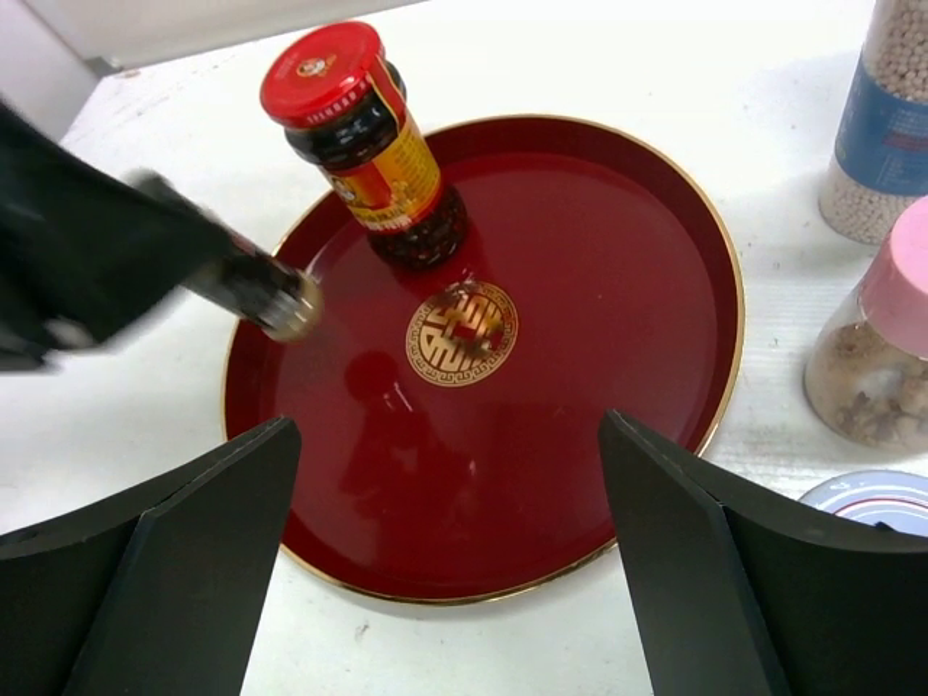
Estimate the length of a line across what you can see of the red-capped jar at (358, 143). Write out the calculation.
True size ≈ 14.0 cm
Edges: (303, 38), (423, 268)
Apparent size = √((423 - 303)² + (268 - 38)²) = 259 px
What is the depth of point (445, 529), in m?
0.29
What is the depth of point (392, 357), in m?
0.35
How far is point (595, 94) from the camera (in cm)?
39.8
